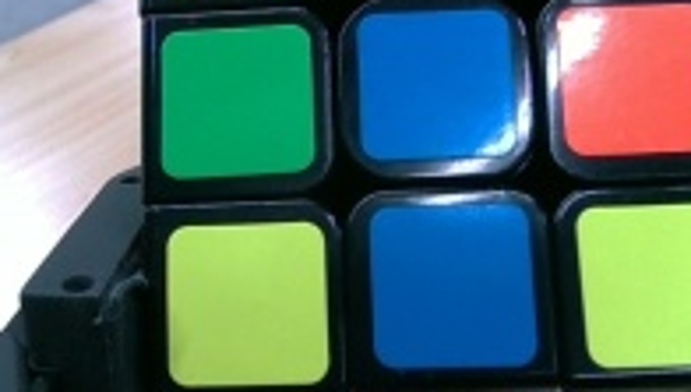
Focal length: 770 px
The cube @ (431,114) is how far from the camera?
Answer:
8.0 cm
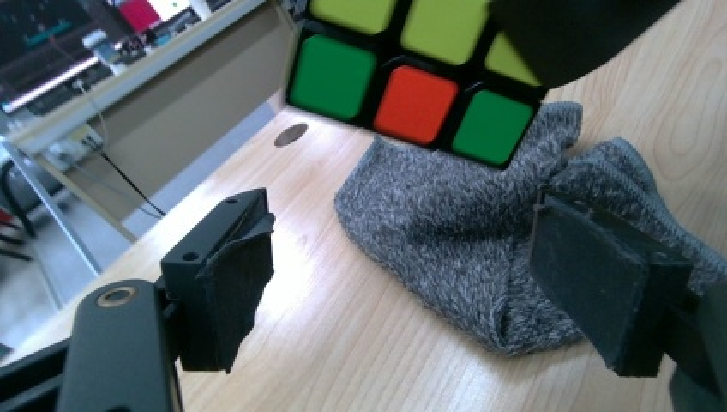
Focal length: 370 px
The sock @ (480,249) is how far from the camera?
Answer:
20.7 cm
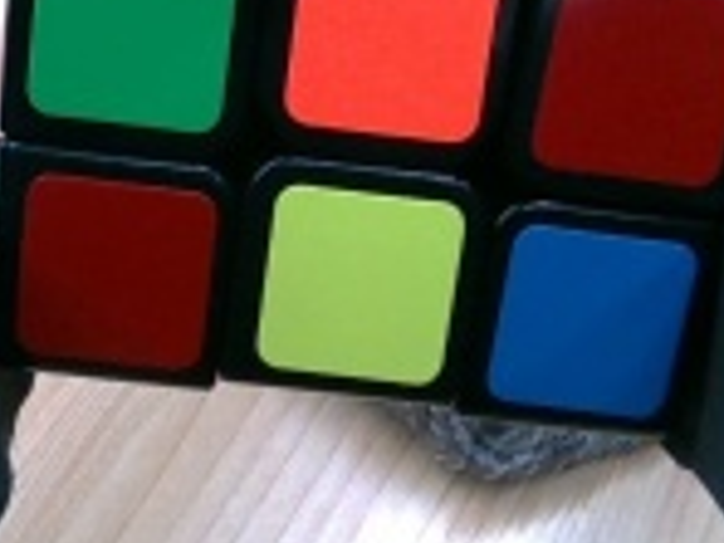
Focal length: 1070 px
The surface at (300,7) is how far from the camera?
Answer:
8.2 cm
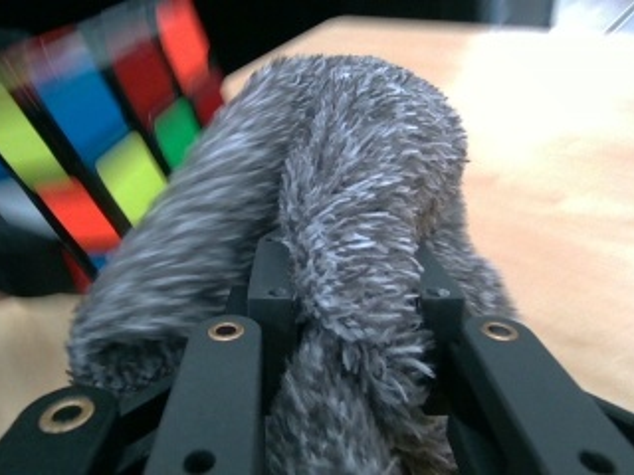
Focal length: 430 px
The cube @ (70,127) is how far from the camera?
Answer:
8.7 cm
